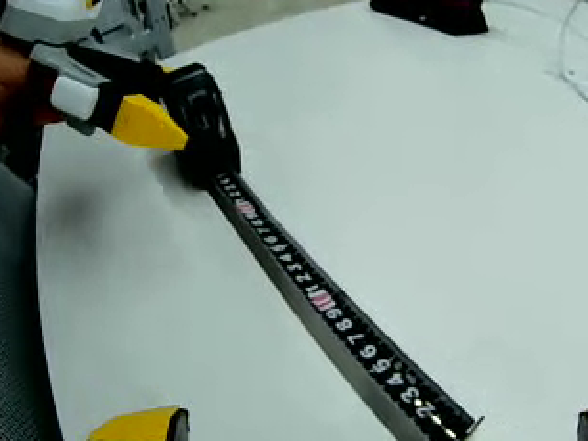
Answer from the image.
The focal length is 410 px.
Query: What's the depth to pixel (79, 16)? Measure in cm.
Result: around 23.2 centimetres
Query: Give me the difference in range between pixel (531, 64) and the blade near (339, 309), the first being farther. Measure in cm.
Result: around 18.8 centimetres
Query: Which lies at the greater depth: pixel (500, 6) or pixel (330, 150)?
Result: pixel (500, 6)
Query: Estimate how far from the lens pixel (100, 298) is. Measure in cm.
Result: around 24.1 centimetres
